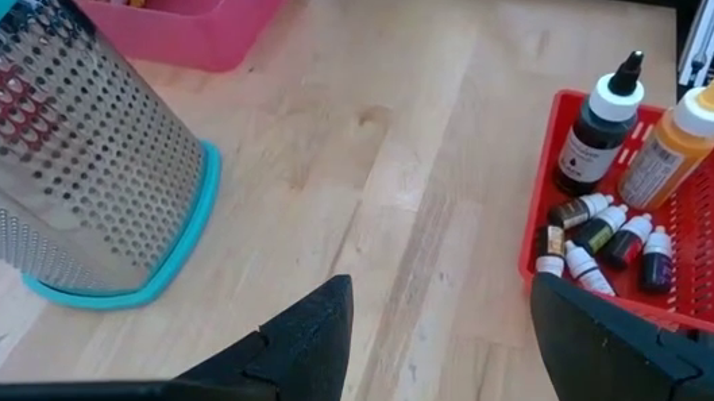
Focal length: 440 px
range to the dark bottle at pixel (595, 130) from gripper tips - 205 mm.
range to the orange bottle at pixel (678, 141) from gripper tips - 225 mm.
